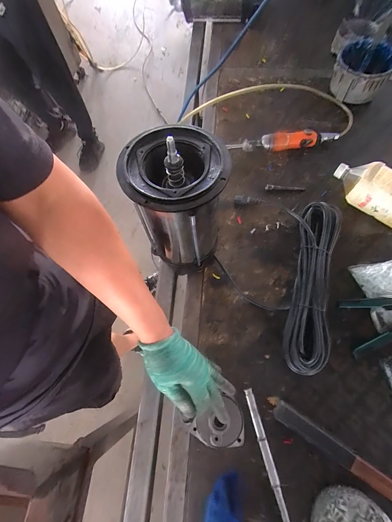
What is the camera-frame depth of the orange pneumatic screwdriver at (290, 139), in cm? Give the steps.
Opposite edges: (226, 148), (339, 134)
Real size across the line of sight ≈ 29.6 cm
Apparent size = √((339 - 226)² + (148 - 134)²) = 114 px
Focal length ≈ 240 px
Distance = focal length · real size / apparent size = 240 · 29.6 / 114 = 62.3 cm
